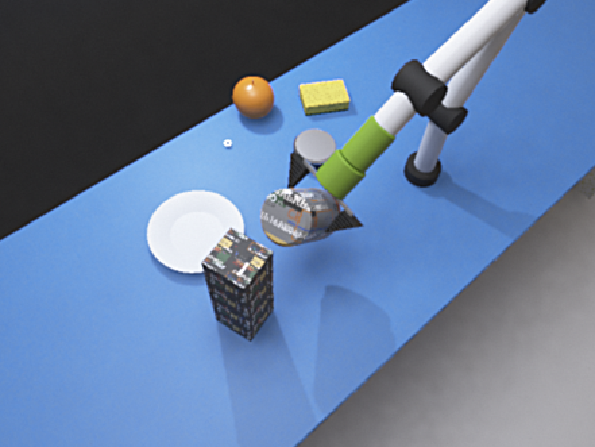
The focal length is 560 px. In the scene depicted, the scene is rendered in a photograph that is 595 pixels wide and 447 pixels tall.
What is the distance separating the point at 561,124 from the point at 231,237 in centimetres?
82.7

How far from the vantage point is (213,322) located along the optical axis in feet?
3.095

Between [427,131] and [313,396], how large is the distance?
50.0 centimetres

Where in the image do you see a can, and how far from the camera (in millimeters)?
(315, 146), 1095 millimeters

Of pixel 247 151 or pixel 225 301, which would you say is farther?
pixel 247 151

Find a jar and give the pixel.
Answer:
(298, 216)

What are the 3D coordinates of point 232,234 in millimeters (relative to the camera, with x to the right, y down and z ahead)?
(-89, 15, 782)

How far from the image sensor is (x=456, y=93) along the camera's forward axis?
91.3 centimetres

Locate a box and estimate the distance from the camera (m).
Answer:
(240,282), 0.745 m

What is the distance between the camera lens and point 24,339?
0.920m

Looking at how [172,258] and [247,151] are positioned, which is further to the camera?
[247,151]

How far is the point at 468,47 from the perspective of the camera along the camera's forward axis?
2.524 ft

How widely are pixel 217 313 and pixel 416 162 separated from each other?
1.554 ft

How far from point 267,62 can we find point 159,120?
0.385 metres

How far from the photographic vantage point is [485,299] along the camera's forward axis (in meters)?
1.752

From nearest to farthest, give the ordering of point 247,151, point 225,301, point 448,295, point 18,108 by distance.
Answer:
point 225,301
point 448,295
point 247,151
point 18,108

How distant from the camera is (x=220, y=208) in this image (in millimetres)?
1043

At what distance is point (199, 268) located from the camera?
3.202 feet

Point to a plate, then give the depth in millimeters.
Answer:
(190, 228), 1028 millimeters

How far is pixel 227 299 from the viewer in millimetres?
817

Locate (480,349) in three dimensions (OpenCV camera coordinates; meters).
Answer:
(0.565, 0.387, 1.666)
